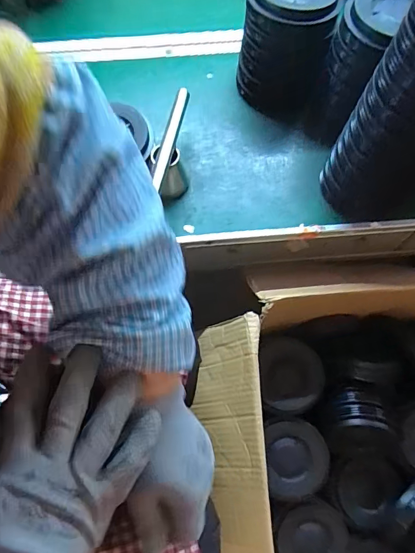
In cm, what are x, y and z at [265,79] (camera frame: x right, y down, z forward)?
(8.8, -29.6, 61.5)

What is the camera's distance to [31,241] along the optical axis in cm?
22.0

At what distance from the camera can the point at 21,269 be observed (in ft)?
0.770

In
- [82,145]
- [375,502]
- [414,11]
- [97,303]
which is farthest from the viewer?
[375,502]

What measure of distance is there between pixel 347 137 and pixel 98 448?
0.480 meters

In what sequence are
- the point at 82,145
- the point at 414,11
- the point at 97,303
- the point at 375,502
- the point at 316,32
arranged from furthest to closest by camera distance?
1. the point at 375,502
2. the point at 316,32
3. the point at 414,11
4. the point at 97,303
5. the point at 82,145

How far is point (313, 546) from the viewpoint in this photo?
559mm

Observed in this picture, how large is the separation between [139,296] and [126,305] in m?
0.011

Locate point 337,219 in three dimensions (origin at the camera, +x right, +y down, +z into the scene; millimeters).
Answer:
(178, -76, 543)

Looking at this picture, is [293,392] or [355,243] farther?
[355,243]

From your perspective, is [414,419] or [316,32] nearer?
[316,32]

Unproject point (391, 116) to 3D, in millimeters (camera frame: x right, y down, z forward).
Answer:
(202, -174, 446)

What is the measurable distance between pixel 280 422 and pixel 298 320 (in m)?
0.168

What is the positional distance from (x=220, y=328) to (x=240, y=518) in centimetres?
24.6

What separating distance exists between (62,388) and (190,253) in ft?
1.104

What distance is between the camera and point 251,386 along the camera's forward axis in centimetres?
48.1

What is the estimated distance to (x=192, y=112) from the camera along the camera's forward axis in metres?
0.606

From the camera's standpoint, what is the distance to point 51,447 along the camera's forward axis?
0.232 meters

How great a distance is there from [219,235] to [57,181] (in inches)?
13.08

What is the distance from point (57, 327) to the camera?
0.256 meters

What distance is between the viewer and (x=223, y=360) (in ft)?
1.756

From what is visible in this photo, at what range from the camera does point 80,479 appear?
0.232 m

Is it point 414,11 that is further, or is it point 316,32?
point 316,32
